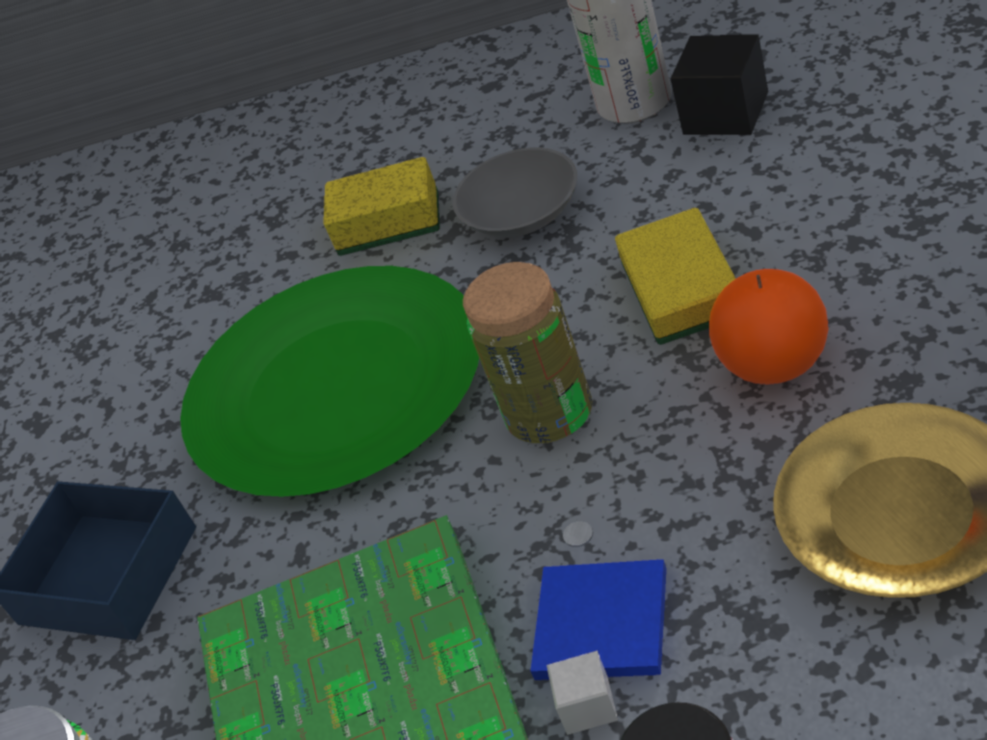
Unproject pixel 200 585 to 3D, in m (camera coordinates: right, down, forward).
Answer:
(-0.200, 0.147, 1.000)

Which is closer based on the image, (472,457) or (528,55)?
(472,457)

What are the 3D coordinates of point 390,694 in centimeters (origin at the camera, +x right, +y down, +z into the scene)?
(-6.1, 19.2, 86.5)

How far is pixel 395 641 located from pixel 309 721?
70 millimetres

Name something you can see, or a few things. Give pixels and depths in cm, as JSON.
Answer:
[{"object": "plate", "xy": [329, 381], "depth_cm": 110.6}, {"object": "coin", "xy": [577, 534], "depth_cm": 93.9}]

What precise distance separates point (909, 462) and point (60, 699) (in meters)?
0.569

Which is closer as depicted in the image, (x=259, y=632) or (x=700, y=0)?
(x=259, y=632)

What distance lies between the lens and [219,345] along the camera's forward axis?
115.5 centimetres

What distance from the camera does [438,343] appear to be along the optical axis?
1.094 m

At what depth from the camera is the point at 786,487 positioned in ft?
2.957

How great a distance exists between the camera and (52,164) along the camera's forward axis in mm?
1457

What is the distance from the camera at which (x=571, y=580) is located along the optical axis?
904mm

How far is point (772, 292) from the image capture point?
94.6cm

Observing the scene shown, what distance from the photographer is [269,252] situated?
125.1 cm

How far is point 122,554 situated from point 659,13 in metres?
0.693

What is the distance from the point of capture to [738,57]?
1163 millimetres

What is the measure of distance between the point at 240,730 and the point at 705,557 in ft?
0.986

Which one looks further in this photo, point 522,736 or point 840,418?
point 840,418
